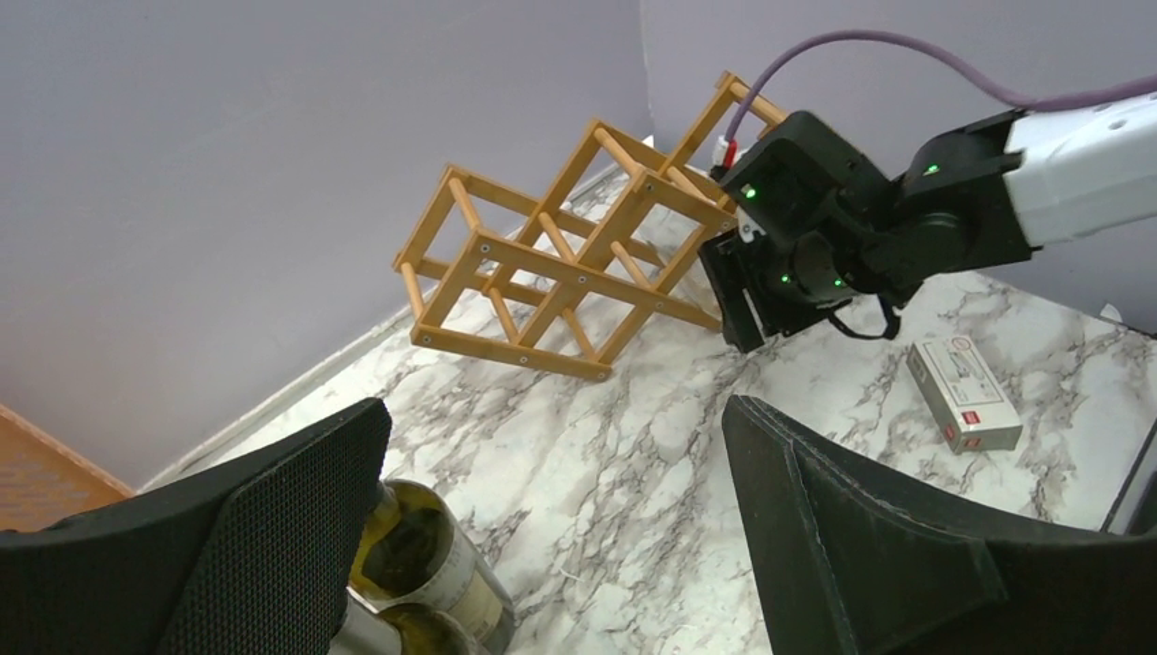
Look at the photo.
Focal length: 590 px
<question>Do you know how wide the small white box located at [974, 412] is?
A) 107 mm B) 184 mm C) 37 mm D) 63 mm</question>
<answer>D</answer>
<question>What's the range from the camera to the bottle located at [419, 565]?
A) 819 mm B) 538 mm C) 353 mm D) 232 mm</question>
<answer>C</answer>
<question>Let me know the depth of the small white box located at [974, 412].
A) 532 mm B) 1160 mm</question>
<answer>A</answer>
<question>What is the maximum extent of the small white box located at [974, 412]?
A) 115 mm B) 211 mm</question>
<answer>A</answer>
